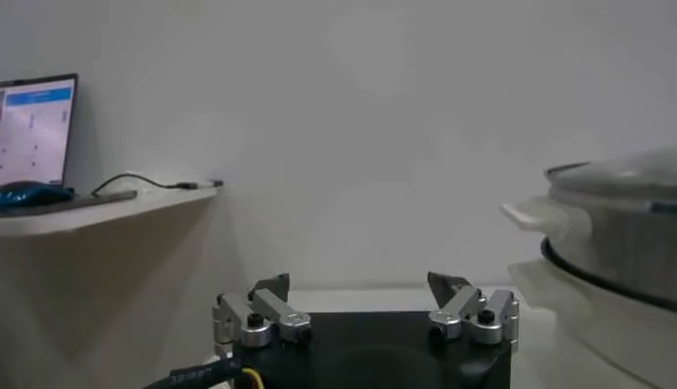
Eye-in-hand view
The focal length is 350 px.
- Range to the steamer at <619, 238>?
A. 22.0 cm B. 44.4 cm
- A
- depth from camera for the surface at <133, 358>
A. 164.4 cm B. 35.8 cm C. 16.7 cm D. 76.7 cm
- D
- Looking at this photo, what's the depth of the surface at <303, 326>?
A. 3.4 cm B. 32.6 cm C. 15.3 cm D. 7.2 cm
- C
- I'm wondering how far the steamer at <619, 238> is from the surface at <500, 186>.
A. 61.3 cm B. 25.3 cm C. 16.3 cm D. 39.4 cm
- D
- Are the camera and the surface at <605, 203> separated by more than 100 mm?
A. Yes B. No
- A
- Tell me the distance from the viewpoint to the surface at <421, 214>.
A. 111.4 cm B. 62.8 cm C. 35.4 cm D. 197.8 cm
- B
